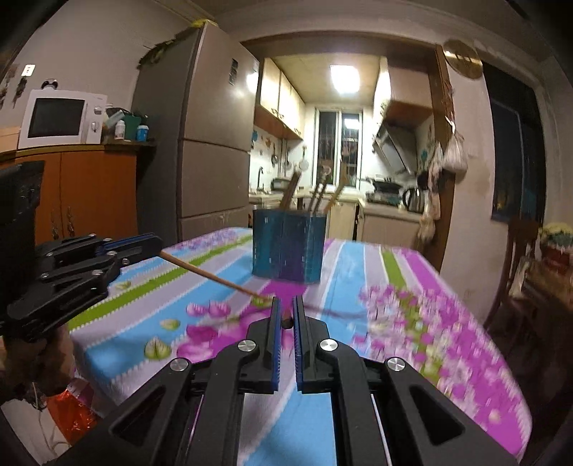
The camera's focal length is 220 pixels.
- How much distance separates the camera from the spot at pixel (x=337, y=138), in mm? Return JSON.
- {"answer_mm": 3227}
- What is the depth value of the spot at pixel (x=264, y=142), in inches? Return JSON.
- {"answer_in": 110.9}
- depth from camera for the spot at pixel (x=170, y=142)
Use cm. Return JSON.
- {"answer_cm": 82.8}
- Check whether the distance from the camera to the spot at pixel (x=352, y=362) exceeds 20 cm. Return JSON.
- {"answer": false}
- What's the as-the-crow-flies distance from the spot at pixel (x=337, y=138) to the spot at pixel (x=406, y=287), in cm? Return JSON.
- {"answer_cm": 339.3}
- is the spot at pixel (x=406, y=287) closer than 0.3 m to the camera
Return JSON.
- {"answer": false}
